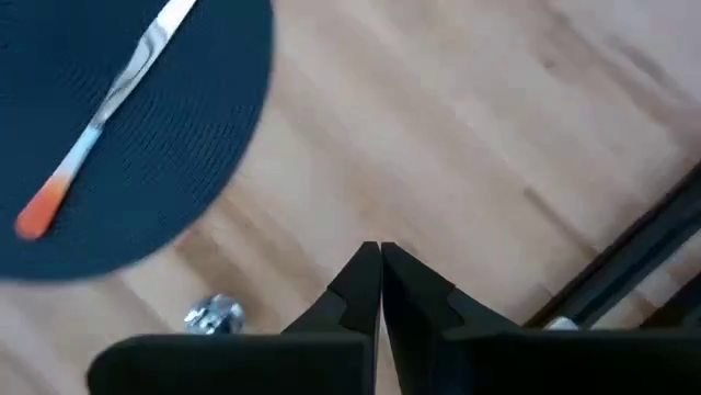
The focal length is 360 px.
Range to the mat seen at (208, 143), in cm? 26.0
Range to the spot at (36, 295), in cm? 27.5
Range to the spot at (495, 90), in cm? 24.7
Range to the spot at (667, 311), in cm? 24.0
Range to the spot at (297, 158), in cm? 25.8
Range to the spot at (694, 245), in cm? 24.0
